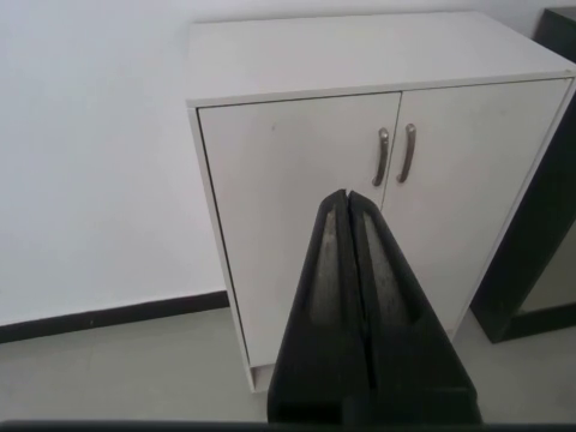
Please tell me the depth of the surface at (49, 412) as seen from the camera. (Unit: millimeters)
That's 987 mm.
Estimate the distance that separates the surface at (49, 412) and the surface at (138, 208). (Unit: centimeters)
The distance is about 54.8 cm.
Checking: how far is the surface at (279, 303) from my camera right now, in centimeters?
I'd say 75.8 cm.
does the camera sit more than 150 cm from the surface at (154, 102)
No.
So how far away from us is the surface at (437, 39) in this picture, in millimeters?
It's 621 mm away.
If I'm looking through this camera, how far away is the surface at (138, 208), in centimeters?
That's 94.2 cm.
